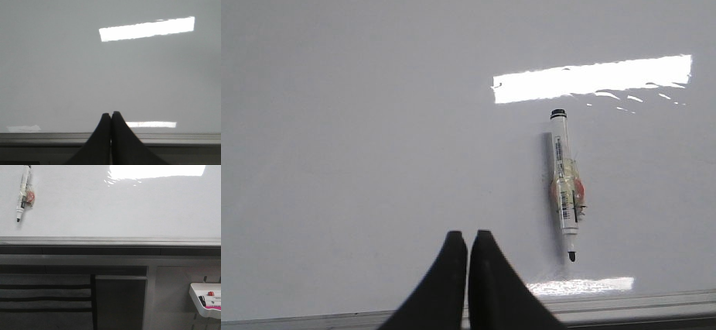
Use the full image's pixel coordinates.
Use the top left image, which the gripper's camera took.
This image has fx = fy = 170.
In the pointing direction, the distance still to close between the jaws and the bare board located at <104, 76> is 20.9 centimeters.
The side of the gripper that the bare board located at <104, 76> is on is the left.
